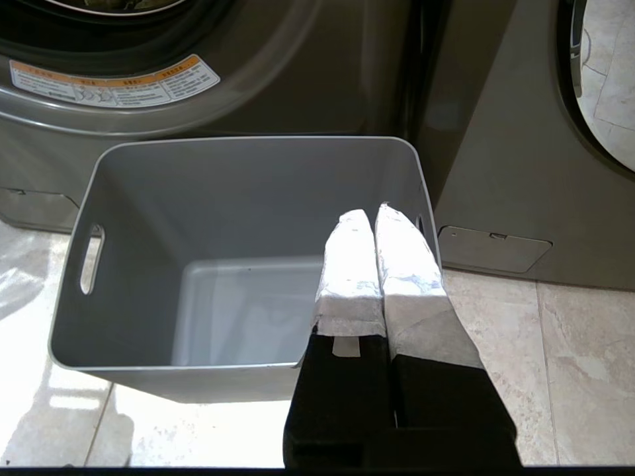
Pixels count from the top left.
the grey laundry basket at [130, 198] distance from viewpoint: 55.7 centimetres
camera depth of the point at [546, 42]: 35.4 centimetres
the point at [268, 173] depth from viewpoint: 55.4 centimetres
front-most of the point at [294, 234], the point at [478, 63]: the point at [478, 63]
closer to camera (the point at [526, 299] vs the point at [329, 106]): the point at [329, 106]
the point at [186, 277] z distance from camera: 72.4 centimetres
